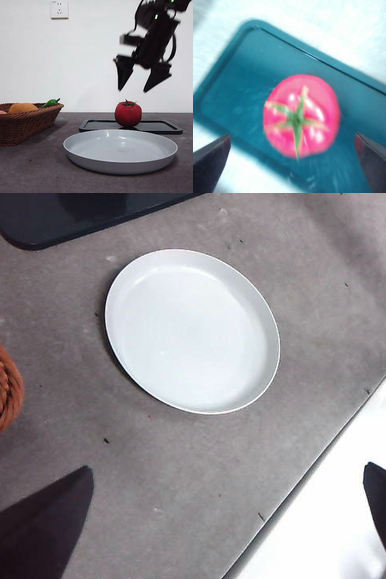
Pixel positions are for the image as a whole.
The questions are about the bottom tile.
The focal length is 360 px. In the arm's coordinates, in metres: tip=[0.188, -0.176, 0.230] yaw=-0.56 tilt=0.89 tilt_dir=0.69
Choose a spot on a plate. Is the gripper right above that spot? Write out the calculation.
Plate: at (192, 329)
Spot straight below the gripper: (139, 534)
Offset right in the image ≈ 0.033 m
Offset up in the image ≈ 0.200 m
Image right, in the arm's axes = (cos(yaw), sin(yaw)) = (cos(-0.56), sin(-0.56)) = (0.847, -0.531)
Image up, in the arm's axes = (-sin(yaw), cos(yaw)) = (0.531, 0.847)
Move = offset right × image right + offset up × image up = 0.033 × (0.847, -0.531) + 0.200 × (0.531, 0.847) = (0.134, 0.152) m
Target = tip + move = (0.188, -0.176) + (0.134, 0.152) = (0.322, -0.024) m
Length of the move = √(0.134² + 0.152²) = 0.203 m
Lined up (within 0.02 m)? 0.203 ≥ 0.02, so no
